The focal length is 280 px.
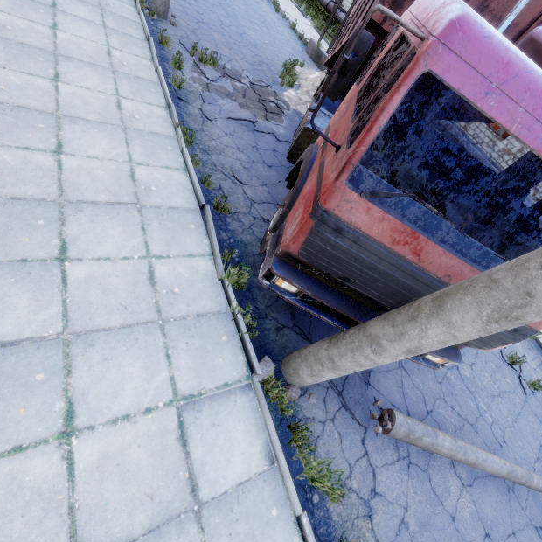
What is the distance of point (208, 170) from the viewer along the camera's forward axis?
5702 millimetres

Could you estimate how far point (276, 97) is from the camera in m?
9.38

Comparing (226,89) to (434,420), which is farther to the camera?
(226,89)

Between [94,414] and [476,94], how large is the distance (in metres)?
4.29

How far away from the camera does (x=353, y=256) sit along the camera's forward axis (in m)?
2.71

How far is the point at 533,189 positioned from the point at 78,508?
21.3 meters

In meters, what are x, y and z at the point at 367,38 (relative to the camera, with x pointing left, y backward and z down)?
(-0.75, -2.18, -1.81)

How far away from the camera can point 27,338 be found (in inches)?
113

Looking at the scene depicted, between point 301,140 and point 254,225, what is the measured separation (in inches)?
77.6

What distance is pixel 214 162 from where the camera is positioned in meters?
5.94

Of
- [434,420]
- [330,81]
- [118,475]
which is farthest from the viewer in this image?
[434,420]

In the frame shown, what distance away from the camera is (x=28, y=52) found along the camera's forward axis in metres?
5.18

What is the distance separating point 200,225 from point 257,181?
6.91 ft

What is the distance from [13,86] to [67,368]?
193 inches

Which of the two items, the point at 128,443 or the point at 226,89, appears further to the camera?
the point at 226,89

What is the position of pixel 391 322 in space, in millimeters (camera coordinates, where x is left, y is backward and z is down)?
(-1106, -2593, 470)

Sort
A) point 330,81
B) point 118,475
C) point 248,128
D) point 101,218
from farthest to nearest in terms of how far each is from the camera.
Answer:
point 248,128 > point 101,218 > point 118,475 > point 330,81

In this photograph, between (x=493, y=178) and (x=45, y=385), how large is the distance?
6257 mm

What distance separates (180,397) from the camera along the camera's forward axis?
10.6ft

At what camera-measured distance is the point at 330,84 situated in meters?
2.33

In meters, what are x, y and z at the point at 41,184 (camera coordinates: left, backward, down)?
(3.22, -3.88, -1.22)

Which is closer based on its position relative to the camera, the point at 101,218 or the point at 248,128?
the point at 101,218

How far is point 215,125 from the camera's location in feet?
22.1
